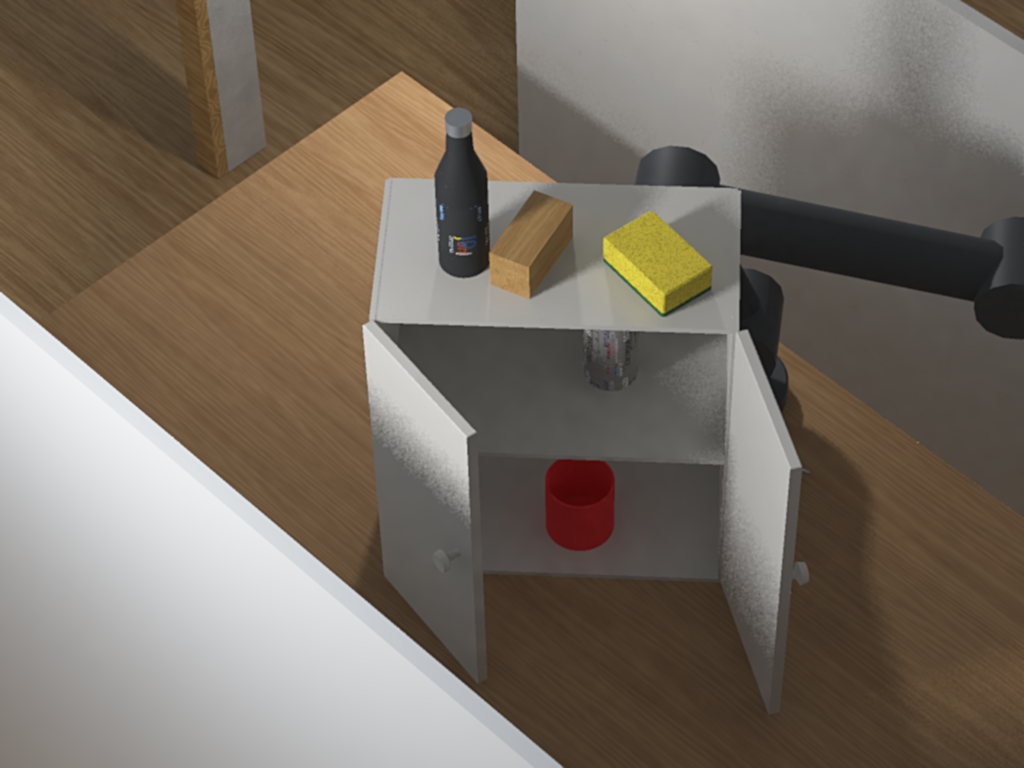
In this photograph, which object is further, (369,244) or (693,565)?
(369,244)

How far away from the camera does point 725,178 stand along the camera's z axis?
14.228 feet

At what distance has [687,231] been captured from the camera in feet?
11.419

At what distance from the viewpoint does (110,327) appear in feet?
13.267

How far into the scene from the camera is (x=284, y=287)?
4.084 m

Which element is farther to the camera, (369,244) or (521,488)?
(369,244)

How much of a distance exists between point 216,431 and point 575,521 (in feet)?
1.691

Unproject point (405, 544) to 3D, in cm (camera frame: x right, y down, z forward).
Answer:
(-12.9, 19.5, 364.0)

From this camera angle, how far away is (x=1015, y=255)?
12.127 ft

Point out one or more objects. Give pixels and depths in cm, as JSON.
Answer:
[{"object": "bottle", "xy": [462, 201], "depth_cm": 334.1}, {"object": "mug", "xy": [579, 503], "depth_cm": 382.5}]

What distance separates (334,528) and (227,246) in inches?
20.32

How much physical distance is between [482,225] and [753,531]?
486 millimetres

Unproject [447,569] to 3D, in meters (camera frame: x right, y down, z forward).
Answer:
(-0.075, 0.215, 3.477)

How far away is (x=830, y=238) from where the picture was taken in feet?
12.053

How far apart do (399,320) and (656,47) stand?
101.8cm

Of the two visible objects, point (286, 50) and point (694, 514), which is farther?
point (286, 50)

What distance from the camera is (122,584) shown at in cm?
351.8

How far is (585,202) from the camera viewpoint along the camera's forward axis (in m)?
3.513
